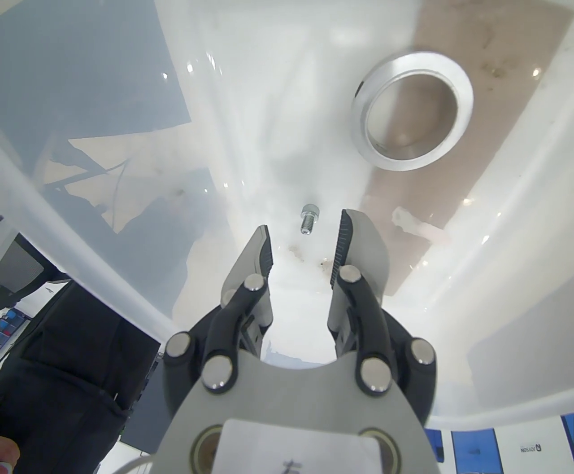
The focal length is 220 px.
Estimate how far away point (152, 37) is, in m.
0.093
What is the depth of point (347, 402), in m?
0.053
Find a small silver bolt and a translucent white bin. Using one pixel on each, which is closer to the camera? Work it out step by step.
Small silver bolt: at (306, 218), depth ≈ 15.5 cm
Translucent white bin: at (515, 189), depth ≈ 12.2 cm
Depths: 12.2 < 15.5
Answer: translucent white bin
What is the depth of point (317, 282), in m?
0.223
